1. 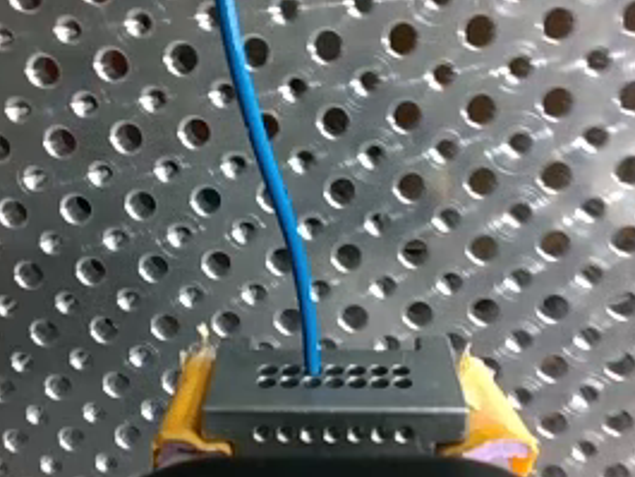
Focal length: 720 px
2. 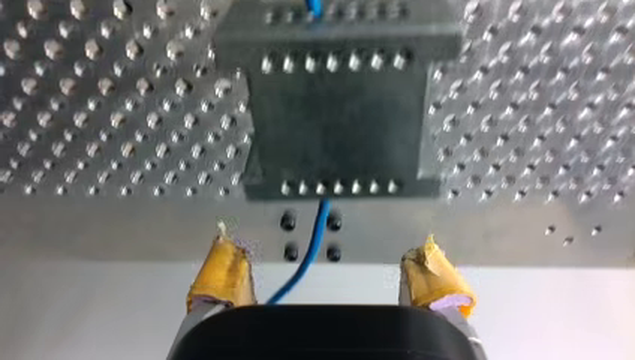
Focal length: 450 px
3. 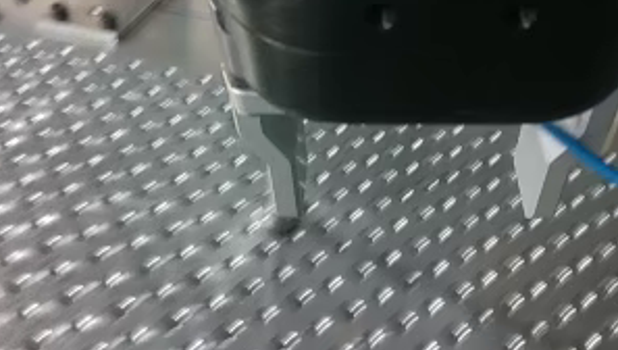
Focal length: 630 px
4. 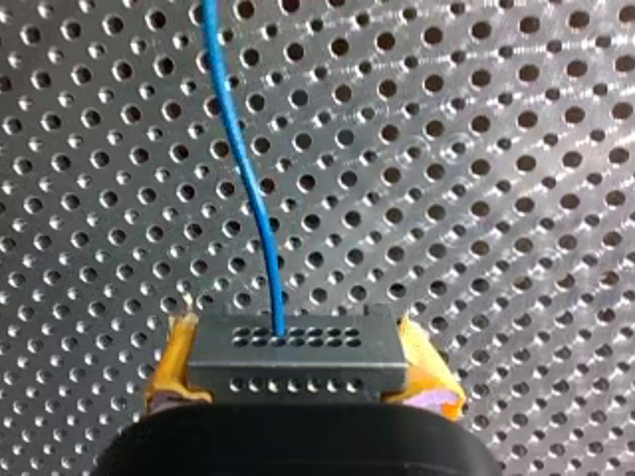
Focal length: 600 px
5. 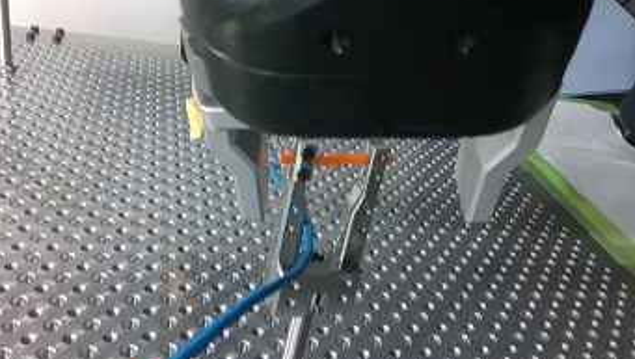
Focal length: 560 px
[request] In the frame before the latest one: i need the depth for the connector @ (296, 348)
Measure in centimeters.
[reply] 11.2 centimeters
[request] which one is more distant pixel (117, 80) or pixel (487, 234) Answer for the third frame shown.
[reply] Pixel (117, 80)
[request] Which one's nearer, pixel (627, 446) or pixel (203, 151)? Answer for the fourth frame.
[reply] Pixel (203, 151)
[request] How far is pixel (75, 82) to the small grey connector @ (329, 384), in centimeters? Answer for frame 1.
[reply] 13.4 centimeters
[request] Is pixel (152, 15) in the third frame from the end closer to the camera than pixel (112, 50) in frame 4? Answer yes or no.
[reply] No
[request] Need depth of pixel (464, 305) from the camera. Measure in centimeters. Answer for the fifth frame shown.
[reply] 38.7 centimeters
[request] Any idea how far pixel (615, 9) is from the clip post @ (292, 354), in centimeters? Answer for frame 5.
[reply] 121.4 centimeters
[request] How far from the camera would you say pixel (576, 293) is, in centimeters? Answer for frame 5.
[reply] 42.8 centimeters
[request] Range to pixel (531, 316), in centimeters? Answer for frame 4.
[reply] 30.5 centimeters
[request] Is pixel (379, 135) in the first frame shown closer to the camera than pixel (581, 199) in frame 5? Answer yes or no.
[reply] Yes
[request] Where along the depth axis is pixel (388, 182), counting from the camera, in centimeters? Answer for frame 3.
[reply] 29.5 centimeters
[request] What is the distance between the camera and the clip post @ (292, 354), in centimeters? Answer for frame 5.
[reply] 21.2 centimeters
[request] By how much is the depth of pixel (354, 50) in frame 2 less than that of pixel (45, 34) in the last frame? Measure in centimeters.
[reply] 63.3 centimeters
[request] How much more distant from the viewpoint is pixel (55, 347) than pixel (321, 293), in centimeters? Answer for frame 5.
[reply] 10.2 centimeters
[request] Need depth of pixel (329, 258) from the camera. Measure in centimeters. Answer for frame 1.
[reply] 21.7 centimeters
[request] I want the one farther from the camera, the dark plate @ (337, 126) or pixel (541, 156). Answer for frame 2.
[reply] Pixel (541, 156)
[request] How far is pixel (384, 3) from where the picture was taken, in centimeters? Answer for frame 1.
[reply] 19.3 centimeters
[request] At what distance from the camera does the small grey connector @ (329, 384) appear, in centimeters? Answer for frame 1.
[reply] 11.4 centimeters
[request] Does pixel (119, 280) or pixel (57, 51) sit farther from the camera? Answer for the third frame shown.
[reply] Pixel (57, 51)
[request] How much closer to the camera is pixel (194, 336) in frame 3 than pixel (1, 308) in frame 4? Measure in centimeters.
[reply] 9.0 centimeters
